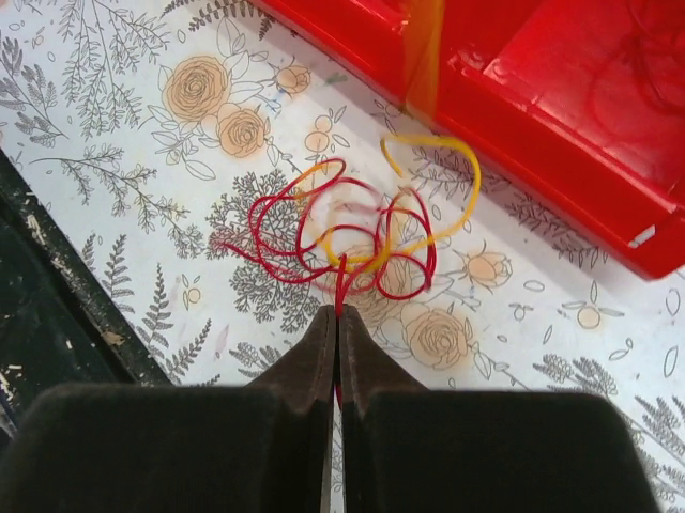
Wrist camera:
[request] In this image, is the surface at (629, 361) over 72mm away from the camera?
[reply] Yes
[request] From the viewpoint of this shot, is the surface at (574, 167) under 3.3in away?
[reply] No
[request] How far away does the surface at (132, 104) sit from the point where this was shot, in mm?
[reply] 242mm
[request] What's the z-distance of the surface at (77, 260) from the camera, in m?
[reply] 0.254m
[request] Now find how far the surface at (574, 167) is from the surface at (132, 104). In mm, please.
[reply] 233mm
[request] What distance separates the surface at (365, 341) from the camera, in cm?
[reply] 10.6cm
